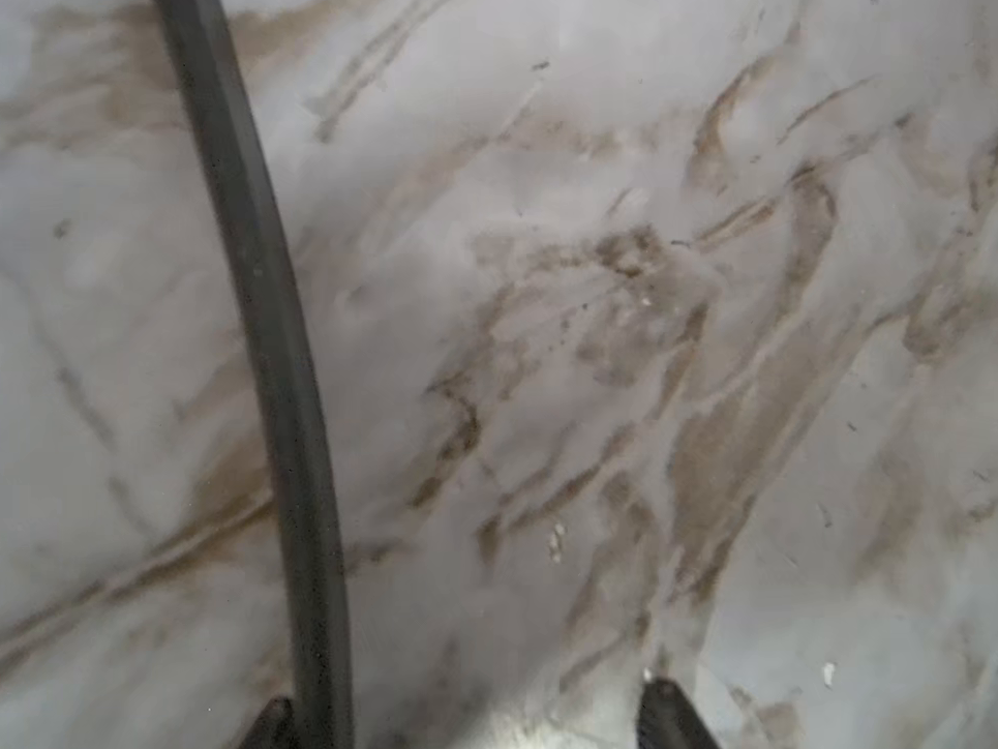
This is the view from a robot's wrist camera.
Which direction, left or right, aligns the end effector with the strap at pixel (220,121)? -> left
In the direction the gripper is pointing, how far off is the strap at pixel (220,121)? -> 32 mm
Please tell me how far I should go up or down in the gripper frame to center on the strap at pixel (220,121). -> 70 mm up
